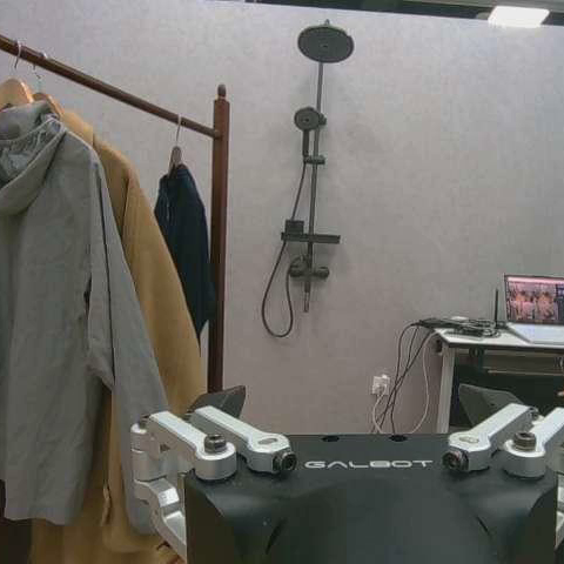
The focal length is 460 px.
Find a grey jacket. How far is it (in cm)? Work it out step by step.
Pixel: (67, 334)
Opposite edges: (69, 133), (81, 506)
Size in pixels = √((81 − 69)² + (506 − 133)²) = 373 px
Physical size ≈ 61.4 cm
Depth = focal length × physical size ÷ size in pixels = 460 × 61.4 ÷ 373 = 75.7 cm
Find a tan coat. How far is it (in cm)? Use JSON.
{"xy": [105, 529], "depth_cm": 71.5}
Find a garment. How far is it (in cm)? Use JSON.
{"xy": [185, 200], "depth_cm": 113.7}
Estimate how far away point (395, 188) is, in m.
2.251
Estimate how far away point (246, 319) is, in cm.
230.1
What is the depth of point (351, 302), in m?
2.303
